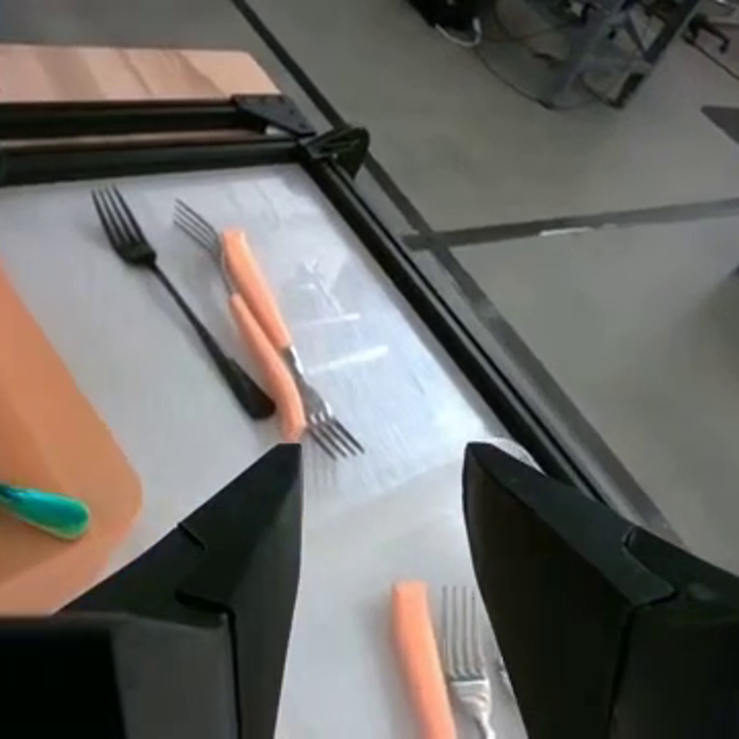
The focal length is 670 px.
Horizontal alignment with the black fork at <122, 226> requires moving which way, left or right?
Left

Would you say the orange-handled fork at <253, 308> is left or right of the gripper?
Left

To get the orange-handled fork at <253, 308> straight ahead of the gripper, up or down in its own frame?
Down

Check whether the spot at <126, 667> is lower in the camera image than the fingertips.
Yes

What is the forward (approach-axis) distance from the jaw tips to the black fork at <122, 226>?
Approx. 37.8 cm

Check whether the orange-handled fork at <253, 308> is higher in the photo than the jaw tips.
Yes

